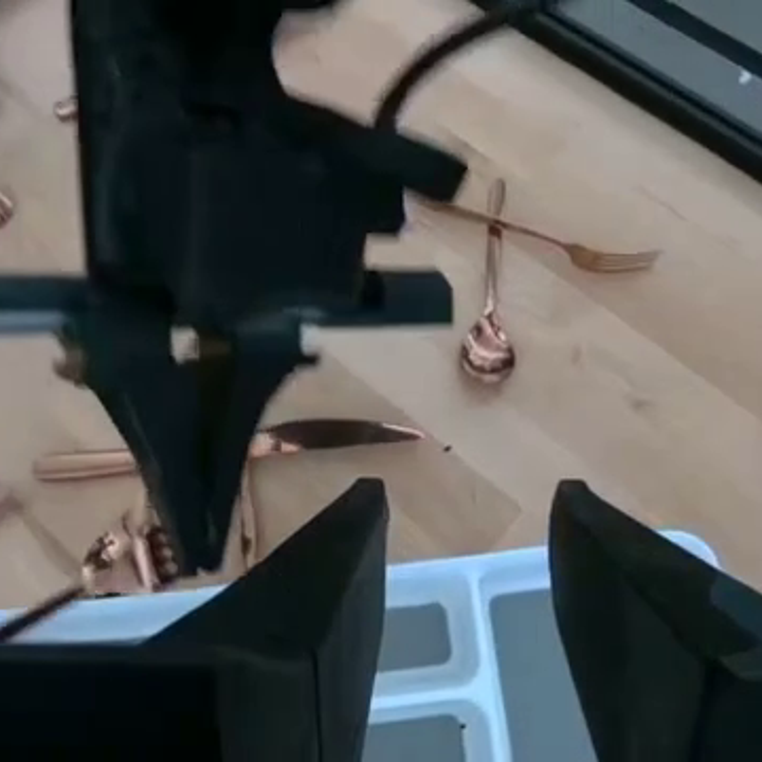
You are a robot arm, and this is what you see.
In the camera's view, which way would the fork at 572,250 need to slide to line up with the knife at 316,441: right or left? Left.
With only rightward moves allowed in the camera's view, which of the knife at 316,441 or the fork at 572,250 should be moved to close the gap between them? The knife.
If a level laser beam moves upward across the image from its bottom, which of the knife at 316,441 or the fork at 572,250 does it cross first? The knife.
Ranking the objects by how close they appear to the image's bottom edge, closest first, does the fork at 572,250 rank above the knife at 316,441? No.
